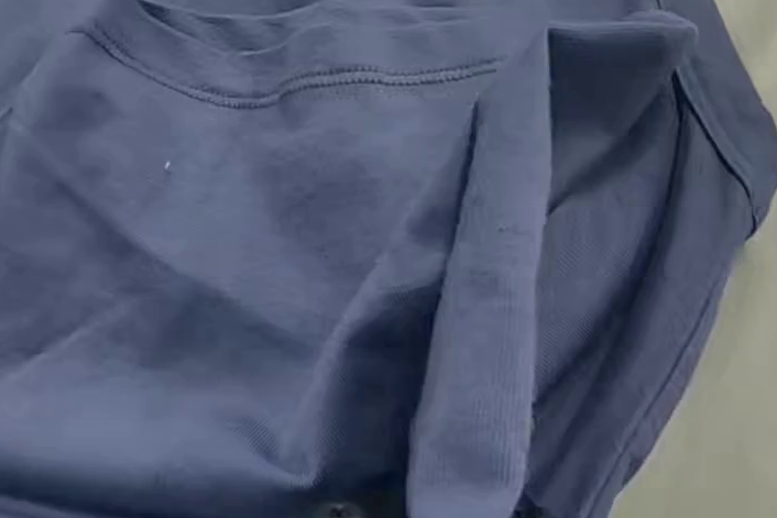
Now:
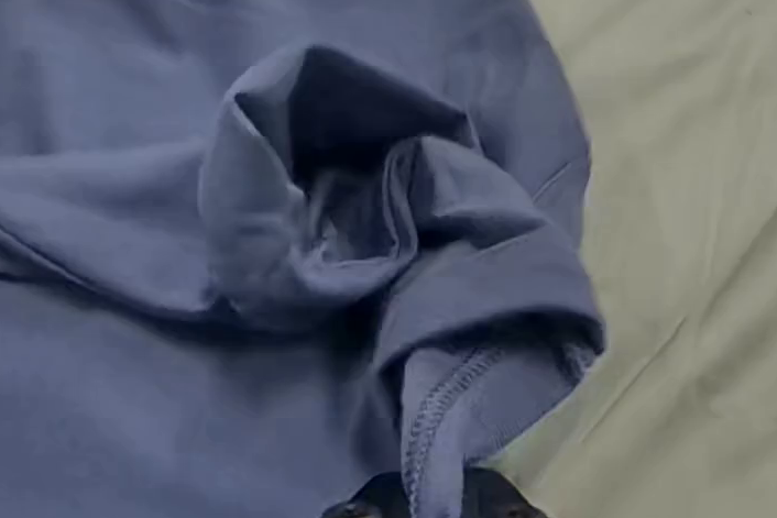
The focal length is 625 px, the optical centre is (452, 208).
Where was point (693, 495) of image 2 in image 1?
out of view
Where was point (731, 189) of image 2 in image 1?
out of view
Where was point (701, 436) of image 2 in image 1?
out of view
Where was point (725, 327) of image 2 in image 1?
out of view
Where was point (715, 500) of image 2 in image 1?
out of view
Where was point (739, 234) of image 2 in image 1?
out of view
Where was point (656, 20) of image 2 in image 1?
out of view
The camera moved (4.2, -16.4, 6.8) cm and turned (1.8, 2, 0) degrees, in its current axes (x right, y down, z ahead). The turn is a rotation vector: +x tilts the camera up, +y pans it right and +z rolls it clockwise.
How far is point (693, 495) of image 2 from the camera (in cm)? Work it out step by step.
Match in image 1: out of view, so can't triangulate
Depth ≈ 15.0 cm
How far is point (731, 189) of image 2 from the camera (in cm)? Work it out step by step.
Match in image 1: out of view, so can't triangulate
Depth ≈ 21.1 cm
